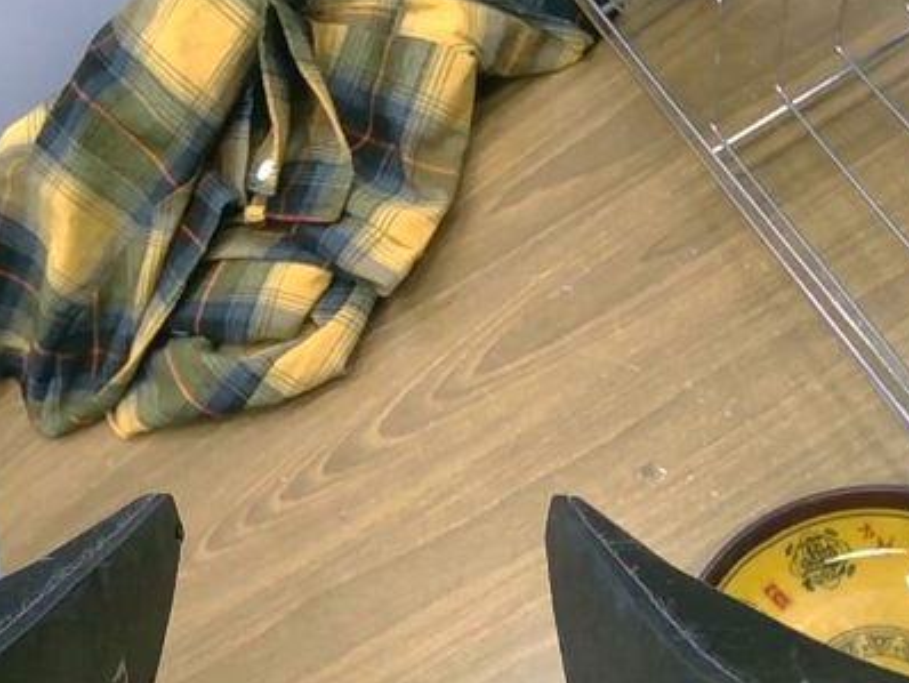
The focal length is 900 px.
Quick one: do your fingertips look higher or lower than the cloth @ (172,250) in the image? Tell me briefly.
In the image, the fingertips appear lower than the cloth @ (172,250).
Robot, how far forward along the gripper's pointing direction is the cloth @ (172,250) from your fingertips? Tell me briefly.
Approximately 31.3 cm.
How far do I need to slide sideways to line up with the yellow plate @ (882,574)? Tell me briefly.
Maybe 18.6 cm to the right.
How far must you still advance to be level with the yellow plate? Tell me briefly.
Approximately 8.2 cm.
